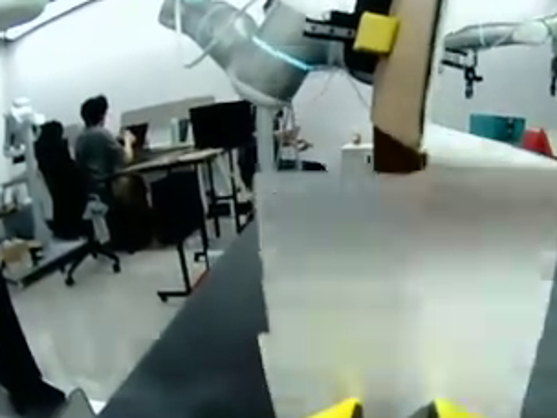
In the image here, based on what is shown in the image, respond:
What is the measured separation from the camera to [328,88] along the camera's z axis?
10.558 ft

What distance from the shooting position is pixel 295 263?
4.01 inches

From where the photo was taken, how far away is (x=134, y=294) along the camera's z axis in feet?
7.123

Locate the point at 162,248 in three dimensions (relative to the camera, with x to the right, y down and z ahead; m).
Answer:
(-0.937, 0.284, 2.952)

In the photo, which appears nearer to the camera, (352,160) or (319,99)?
(352,160)

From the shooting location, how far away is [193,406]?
0.203 metres

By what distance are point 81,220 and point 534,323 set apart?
292.3 cm

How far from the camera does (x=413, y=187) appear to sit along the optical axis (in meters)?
0.083

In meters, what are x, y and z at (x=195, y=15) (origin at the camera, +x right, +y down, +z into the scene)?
(-0.177, -0.356, 0.645)

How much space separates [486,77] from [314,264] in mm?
3489

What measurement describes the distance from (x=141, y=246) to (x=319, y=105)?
1.888 metres

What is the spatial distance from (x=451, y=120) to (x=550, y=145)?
6.786 ft

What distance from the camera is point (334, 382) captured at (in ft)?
0.360

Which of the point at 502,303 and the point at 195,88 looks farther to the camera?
the point at 195,88

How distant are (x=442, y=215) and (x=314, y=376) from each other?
0.066 meters

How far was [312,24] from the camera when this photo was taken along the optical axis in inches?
11.47

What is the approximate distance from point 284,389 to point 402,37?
0.163 meters

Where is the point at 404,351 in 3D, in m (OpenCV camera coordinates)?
(0.034, 0.040, 0.098)

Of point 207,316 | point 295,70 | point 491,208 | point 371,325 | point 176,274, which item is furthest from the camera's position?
point 176,274

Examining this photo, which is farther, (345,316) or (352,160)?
(352,160)

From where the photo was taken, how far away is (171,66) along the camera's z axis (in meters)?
3.327

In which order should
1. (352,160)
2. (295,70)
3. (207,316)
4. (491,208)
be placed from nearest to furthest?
(491,208), (207,316), (295,70), (352,160)

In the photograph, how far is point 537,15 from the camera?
8.542 feet
